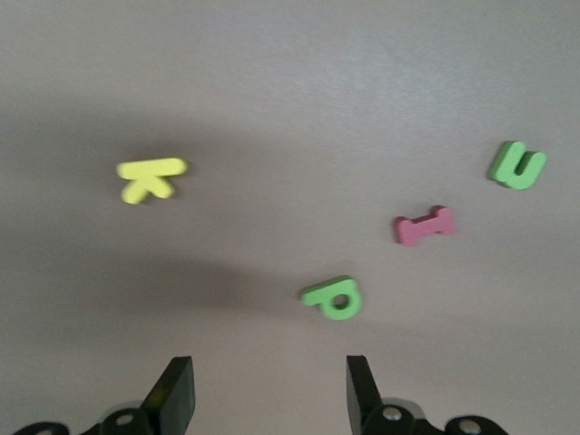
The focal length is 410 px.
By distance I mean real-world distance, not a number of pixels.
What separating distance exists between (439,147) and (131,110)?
0.17 m

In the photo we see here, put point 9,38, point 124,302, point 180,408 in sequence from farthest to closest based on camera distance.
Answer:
1. point 124,302
2. point 9,38
3. point 180,408

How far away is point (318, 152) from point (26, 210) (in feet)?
0.54

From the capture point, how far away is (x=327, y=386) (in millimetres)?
265

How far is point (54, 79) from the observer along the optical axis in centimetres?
21.4

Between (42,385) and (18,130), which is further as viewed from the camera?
(42,385)

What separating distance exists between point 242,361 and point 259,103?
156 millimetres

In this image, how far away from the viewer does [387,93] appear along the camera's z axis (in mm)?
225

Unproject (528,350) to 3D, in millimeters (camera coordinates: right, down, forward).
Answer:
(158, 88, 267)

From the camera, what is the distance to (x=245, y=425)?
0.881 feet

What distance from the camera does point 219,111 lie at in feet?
0.73

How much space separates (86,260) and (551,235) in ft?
0.91

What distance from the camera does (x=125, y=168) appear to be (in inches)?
8.60

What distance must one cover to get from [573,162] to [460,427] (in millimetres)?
203

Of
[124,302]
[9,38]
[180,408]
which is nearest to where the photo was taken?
[180,408]

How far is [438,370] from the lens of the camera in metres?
0.27

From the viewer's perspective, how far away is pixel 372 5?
21.4 cm

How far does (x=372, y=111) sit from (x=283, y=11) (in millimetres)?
70

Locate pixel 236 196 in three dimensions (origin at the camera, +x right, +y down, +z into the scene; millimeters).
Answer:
(-30, -12, 233)

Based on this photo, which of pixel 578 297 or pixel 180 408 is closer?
pixel 180 408

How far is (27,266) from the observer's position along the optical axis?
0.774ft

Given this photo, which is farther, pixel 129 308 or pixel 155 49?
pixel 129 308

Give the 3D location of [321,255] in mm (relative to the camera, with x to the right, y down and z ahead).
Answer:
(19, 22, 244)
